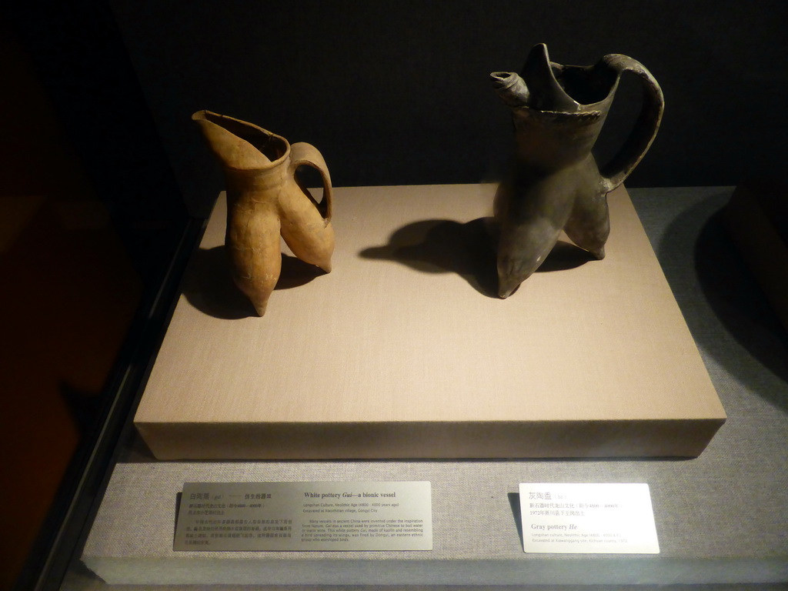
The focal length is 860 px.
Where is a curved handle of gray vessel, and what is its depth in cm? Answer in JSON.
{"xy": [642, 125], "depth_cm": 79.6}
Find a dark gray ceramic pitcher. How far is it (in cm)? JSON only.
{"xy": [564, 158], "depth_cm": 76.0}
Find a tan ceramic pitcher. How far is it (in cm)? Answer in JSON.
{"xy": [267, 202], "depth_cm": 78.7}
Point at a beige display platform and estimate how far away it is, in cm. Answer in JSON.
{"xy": [430, 347], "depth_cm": 82.3}
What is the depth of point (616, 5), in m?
0.89
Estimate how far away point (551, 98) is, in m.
0.72
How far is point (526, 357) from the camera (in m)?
0.81
